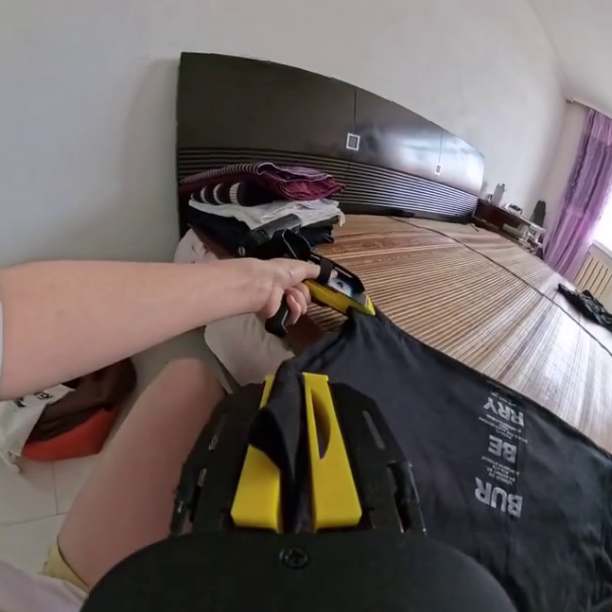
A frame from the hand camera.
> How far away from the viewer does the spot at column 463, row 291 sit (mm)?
Roughly 700 millimetres from the viewpoint.
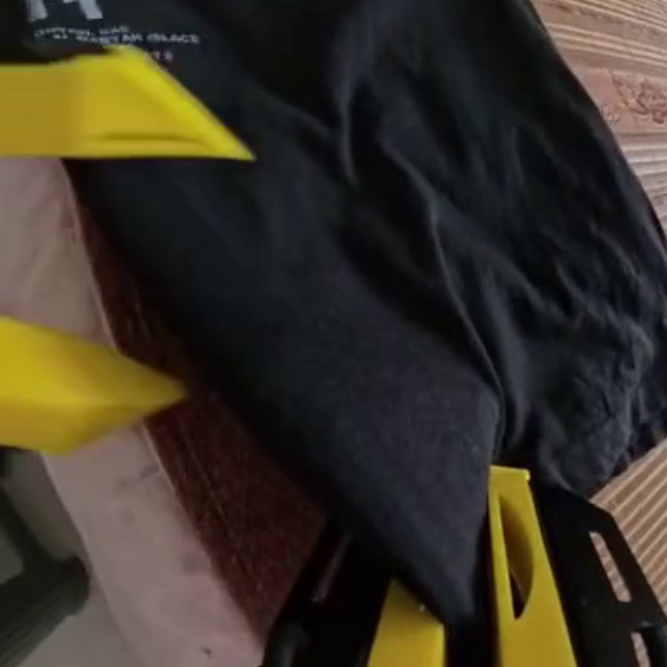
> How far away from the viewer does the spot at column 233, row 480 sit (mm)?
Roughly 196 millimetres from the viewpoint.
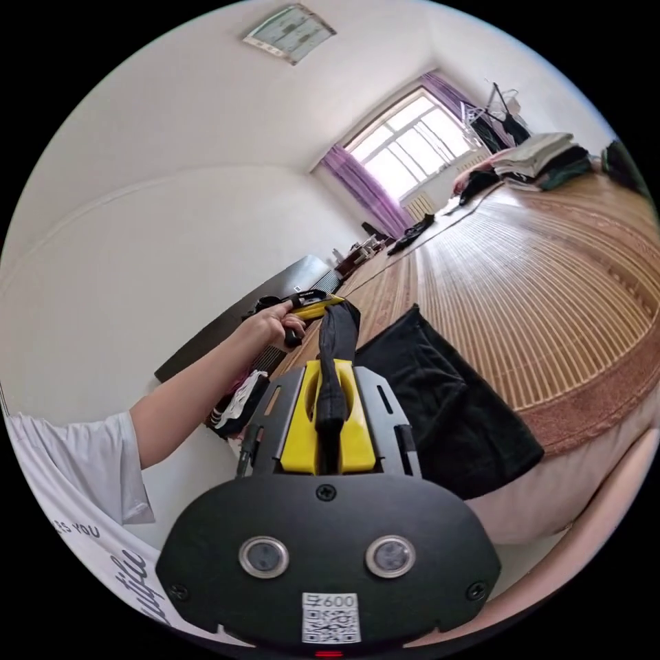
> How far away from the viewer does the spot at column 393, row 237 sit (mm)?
Roughly 3698 millimetres from the viewpoint.
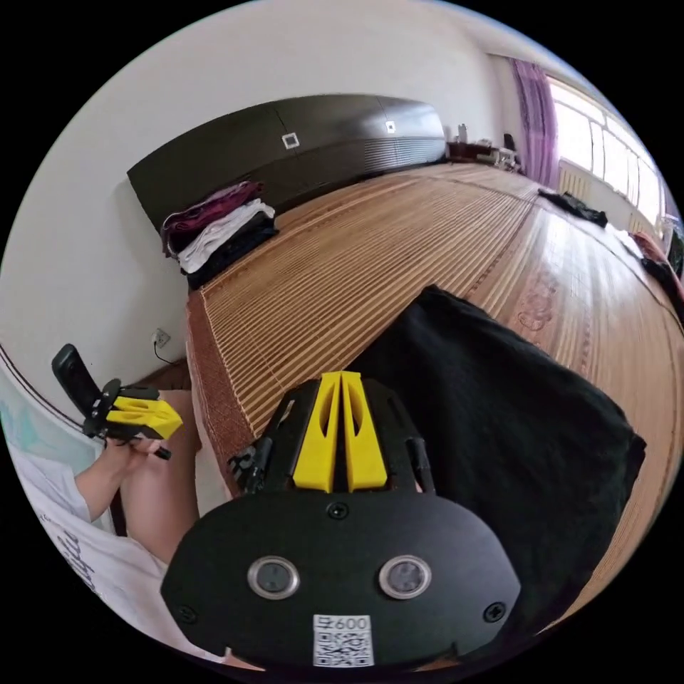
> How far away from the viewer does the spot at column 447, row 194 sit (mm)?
Roughly 505 millimetres from the viewpoint.
